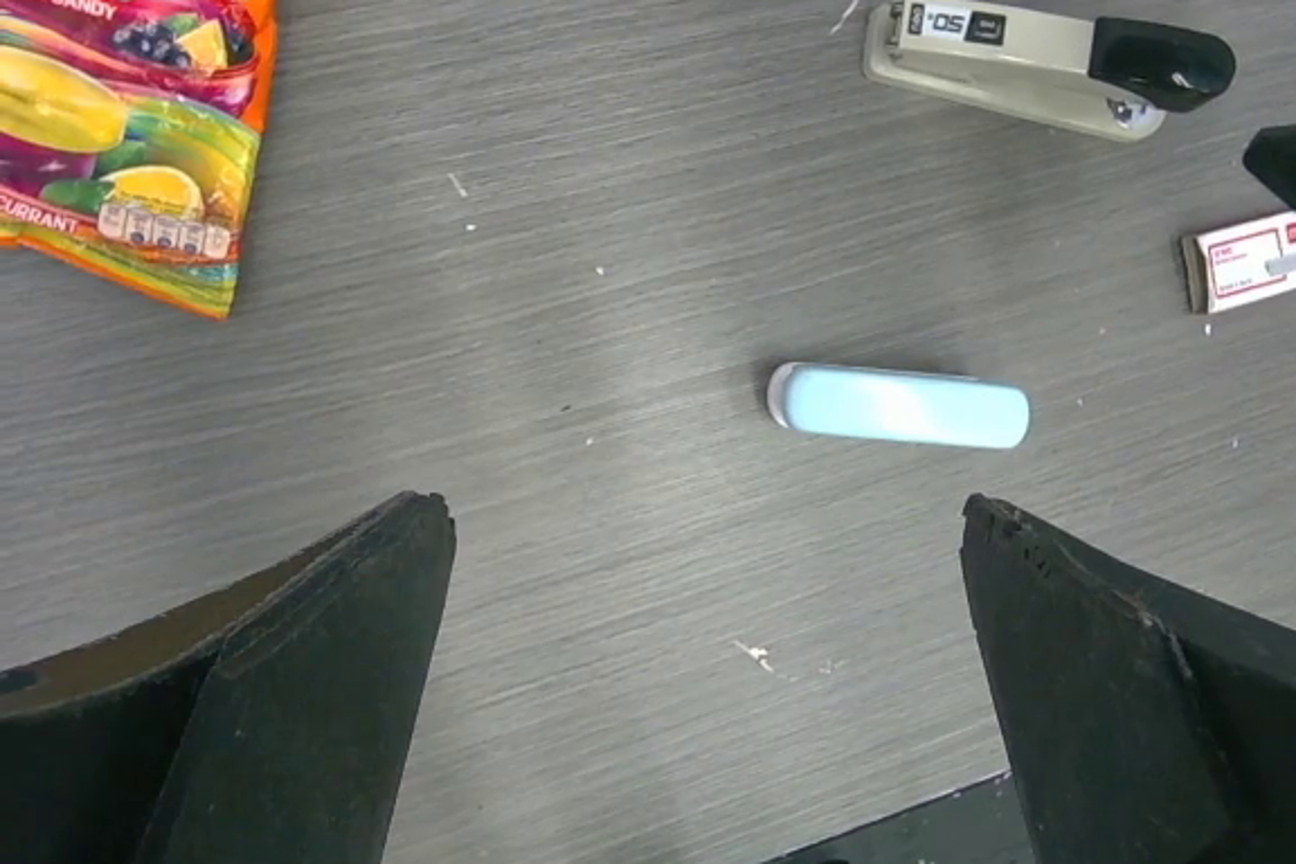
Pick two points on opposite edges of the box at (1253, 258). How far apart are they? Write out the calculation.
True span ≈ 3.9 cm
Opposite edges: (1244, 221), (1263, 297)
Apparent span = √((1263 - 1244)² + (297 - 221)²) = 78 px
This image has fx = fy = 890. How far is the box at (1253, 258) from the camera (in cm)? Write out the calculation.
Distance = focal length · true span / apparent span = 890 · 3.9 / 78 = 44.5 cm
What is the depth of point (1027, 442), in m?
0.429
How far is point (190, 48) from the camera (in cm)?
31.2
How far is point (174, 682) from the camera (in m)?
0.073
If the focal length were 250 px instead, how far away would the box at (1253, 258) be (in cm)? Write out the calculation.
Distance = focal length · true span / apparent span = 250 · 3.9 / 78 = 12.5 cm
